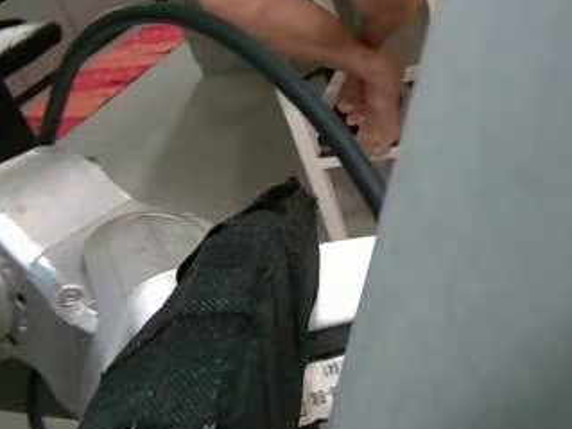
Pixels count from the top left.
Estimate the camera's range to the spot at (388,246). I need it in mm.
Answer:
approximately 62 mm
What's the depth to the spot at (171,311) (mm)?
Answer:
approximately 77 mm
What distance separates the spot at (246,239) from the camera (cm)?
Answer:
approximately 8.7 cm
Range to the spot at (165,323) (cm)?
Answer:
approximately 7.6 cm
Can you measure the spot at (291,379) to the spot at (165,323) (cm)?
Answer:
approximately 1.6 cm
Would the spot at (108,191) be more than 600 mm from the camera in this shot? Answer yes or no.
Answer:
no
